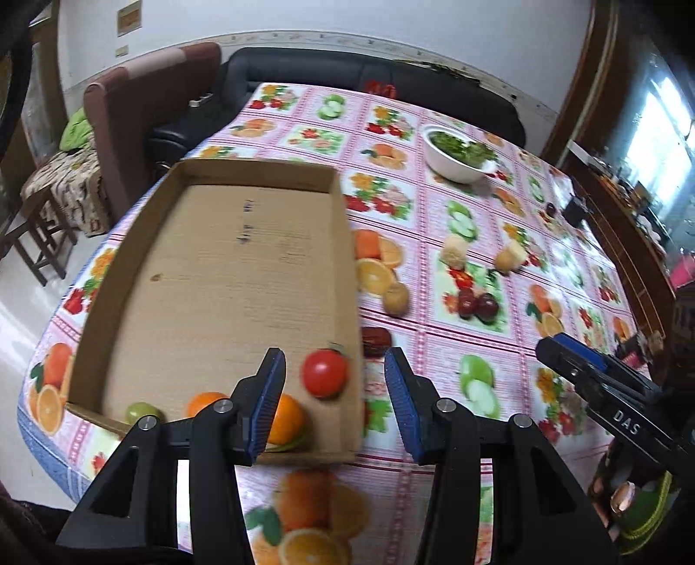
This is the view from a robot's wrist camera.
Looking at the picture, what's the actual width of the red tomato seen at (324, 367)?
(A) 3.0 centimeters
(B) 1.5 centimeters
A
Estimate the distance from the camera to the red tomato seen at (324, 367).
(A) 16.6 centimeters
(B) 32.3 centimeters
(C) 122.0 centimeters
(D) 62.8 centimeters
A
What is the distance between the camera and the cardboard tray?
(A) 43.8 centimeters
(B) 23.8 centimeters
B
